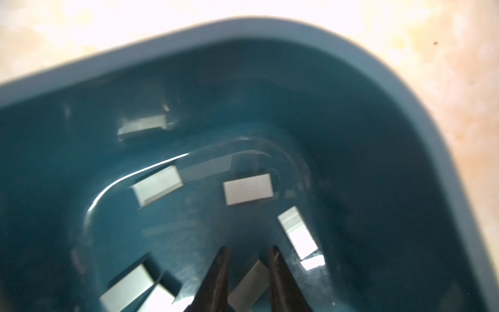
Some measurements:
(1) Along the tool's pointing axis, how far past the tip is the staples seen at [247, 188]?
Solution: I'd say 1.9 cm.
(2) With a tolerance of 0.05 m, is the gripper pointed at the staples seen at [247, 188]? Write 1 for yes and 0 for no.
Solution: 1
